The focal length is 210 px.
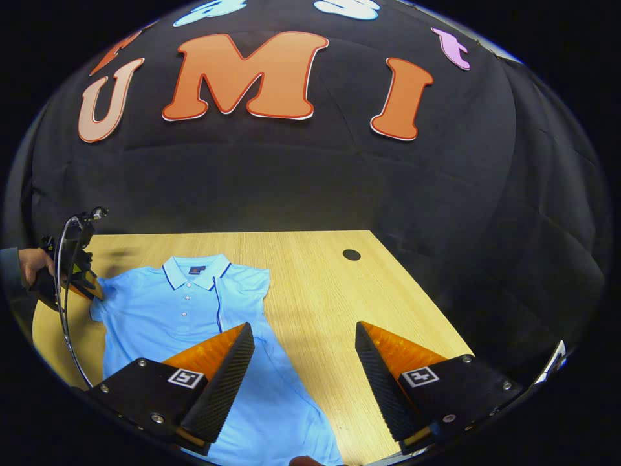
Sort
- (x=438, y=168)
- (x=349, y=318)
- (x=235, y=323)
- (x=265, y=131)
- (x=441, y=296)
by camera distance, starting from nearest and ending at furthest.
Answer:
1. (x=235, y=323)
2. (x=349, y=318)
3. (x=265, y=131)
4. (x=438, y=168)
5. (x=441, y=296)

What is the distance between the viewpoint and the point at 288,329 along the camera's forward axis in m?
0.324

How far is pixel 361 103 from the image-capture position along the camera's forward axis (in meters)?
0.407

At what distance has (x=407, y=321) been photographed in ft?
1.179

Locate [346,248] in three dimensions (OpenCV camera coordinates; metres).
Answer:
(0.104, 0.052, 0.594)

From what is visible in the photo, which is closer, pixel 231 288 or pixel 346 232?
pixel 231 288

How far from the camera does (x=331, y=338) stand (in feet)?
1.040

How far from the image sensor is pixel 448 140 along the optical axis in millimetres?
493

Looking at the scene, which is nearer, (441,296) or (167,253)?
(167,253)

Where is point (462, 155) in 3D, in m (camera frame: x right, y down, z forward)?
(0.512, -0.298, 0.512)

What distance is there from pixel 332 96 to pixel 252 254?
0.486 m

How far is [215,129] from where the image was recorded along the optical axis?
39.0 cm

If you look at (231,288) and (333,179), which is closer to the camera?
(231,288)

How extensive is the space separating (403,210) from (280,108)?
53.0 cm

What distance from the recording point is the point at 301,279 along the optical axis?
0.453 meters

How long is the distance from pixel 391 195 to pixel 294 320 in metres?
0.505

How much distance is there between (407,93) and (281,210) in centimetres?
52.4

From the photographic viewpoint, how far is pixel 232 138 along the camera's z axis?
41.7cm

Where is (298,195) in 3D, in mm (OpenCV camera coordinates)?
(-32, -117, 561)

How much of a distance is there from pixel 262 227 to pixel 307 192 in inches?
7.02

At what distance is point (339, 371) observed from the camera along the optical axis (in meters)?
0.255

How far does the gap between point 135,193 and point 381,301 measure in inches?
27.85

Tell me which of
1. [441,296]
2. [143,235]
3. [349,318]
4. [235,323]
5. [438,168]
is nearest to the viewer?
[235,323]
